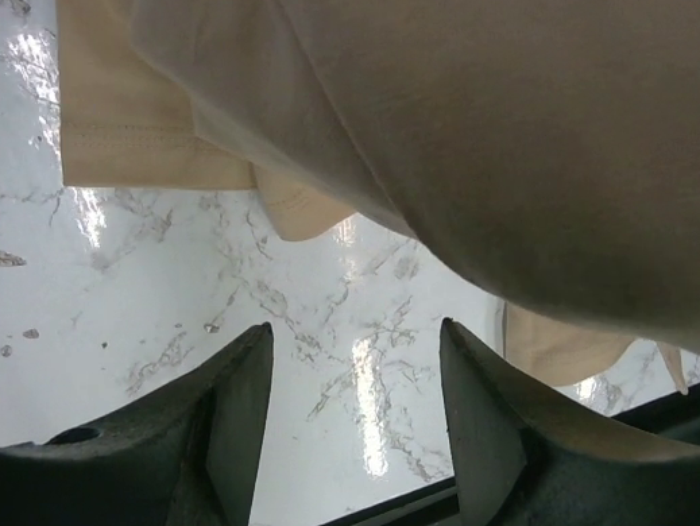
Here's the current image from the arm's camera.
I'd like to know which is nearer the camera: the surface at 304,519 or the surface at 134,343. surface at 134,343
Is the surface at 378,381 farther from the camera than the surface at 166,506, or is it the other way around? surface at 378,381
Give me the range from the camera to the surface at 414,306. Answer in cm. 27.0
What's the depth to the surface at 317,204 (cm)? 22.1
Work out how far the surface at 134,343 is from the surface at 317,204. Answer in cm. 9.9
How far do you reckon the surface at 414,306 is from the surface at 378,381 (cm)? 4.8
Would you say the surface at 22,410 sits under 18 centimetres away from the camera? (yes/no) no
